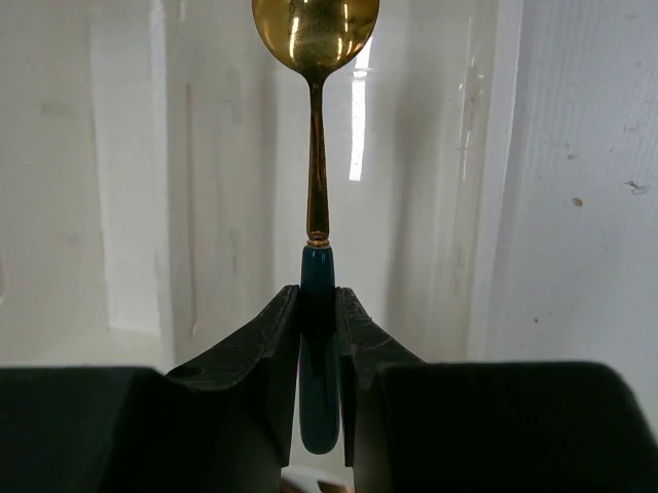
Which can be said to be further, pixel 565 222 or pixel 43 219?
pixel 43 219

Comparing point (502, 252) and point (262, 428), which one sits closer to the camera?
point (262, 428)

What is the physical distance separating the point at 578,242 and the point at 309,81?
0.175 meters

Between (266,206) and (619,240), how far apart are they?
20.1 cm

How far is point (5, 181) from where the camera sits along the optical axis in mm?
238

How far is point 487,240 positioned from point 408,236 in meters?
0.093

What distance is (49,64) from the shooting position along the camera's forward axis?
0.257 meters

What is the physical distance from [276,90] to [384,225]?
10.5 cm

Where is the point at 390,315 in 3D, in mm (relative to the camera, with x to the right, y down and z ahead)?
(37, 40, 253)

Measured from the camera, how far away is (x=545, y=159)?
0.217 metres

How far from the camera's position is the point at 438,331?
9.72 inches

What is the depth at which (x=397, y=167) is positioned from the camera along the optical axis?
0.774 feet

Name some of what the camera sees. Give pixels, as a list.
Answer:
- gold-bowled spoon (315, 154)

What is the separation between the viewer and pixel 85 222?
0.955 ft

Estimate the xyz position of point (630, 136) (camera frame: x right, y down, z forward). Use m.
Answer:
(0.153, -0.060, 0.204)

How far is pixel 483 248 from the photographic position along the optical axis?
0.495 ft

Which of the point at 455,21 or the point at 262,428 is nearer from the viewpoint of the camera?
the point at 262,428

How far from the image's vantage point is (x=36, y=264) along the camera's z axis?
26.0 cm
